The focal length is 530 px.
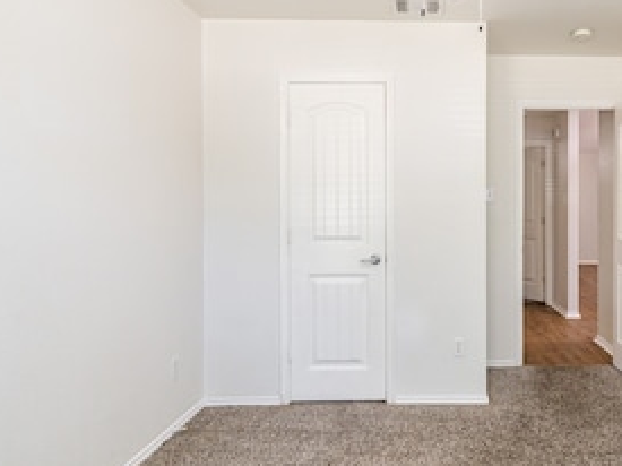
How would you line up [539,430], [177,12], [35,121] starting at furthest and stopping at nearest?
[177,12], [539,430], [35,121]

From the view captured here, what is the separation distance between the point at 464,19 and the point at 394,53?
0.47 m

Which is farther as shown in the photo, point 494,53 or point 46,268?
point 494,53

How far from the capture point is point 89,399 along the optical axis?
8.24ft

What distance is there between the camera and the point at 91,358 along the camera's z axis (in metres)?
2.52

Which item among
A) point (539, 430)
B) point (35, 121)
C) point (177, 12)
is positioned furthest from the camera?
point (177, 12)

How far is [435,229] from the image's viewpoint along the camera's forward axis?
10.5 ft

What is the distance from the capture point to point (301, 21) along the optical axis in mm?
3335

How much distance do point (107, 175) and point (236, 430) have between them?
1.51 metres

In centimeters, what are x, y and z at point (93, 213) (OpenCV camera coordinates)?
(-83, -9, 252)

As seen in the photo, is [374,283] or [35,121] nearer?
[35,121]

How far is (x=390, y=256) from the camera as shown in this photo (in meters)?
3.29

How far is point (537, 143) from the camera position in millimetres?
6141

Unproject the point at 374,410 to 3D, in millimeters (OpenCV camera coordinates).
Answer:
(424, 1072, 3235)

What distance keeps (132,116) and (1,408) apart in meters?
1.33

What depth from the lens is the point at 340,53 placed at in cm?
331

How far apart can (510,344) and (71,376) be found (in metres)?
2.79

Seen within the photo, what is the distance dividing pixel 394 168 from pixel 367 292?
0.80 m

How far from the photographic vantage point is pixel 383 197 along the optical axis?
3290mm

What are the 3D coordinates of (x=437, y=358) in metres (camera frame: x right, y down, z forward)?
(0.83, 0.79, 3.25)

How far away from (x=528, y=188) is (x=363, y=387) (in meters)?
4.19

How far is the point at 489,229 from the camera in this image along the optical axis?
150 inches

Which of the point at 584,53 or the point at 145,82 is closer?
the point at 145,82
